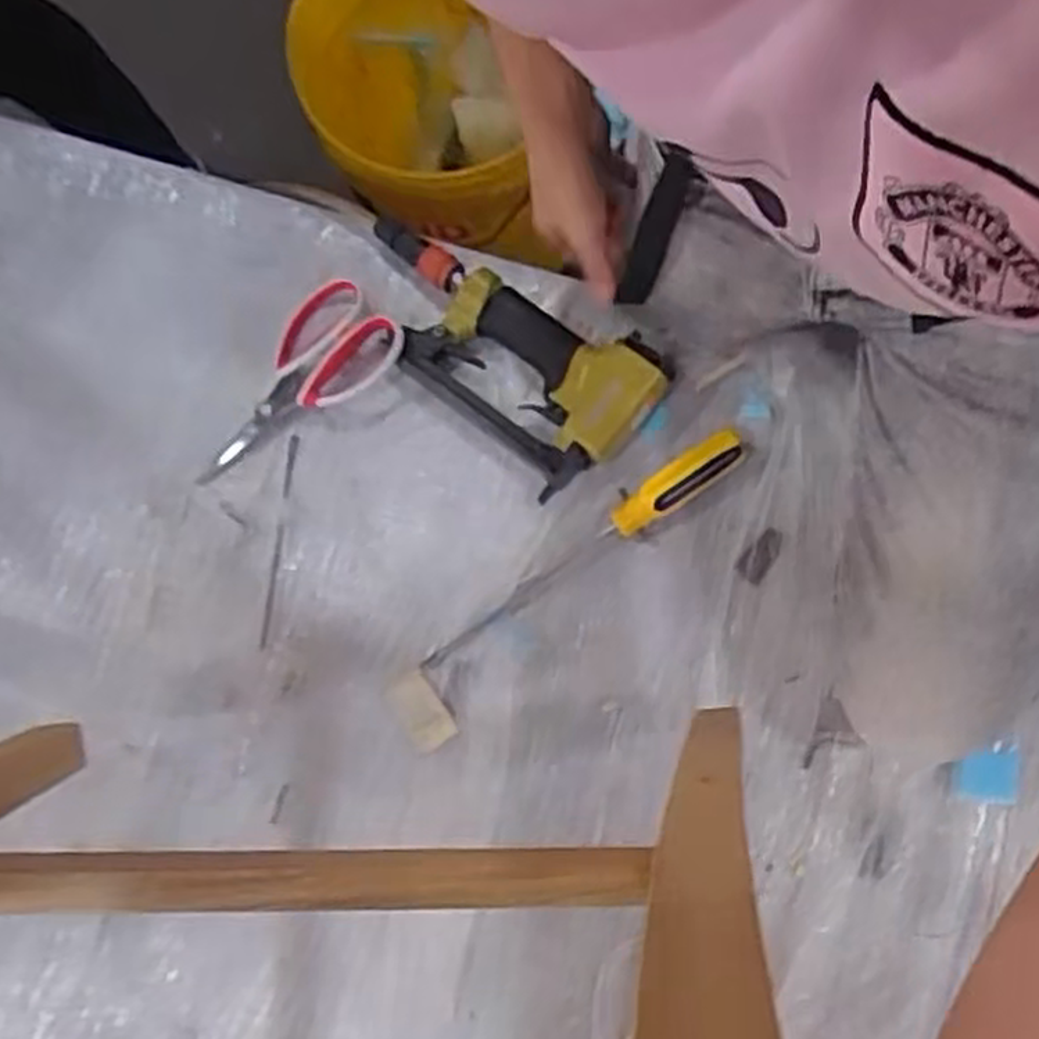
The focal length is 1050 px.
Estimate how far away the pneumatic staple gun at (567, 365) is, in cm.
80.8
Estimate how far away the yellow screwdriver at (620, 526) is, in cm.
78.6
